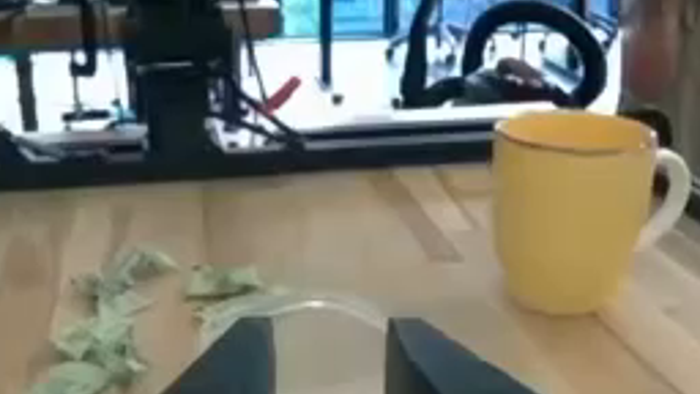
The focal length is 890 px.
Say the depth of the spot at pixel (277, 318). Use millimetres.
408 millimetres

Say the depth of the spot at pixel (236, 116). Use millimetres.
773 millimetres

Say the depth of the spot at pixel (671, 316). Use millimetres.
523 millimetres

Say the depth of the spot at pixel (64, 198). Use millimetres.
706 millimetres

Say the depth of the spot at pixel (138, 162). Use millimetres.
738 millimetres

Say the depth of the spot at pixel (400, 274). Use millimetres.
572 millimetres

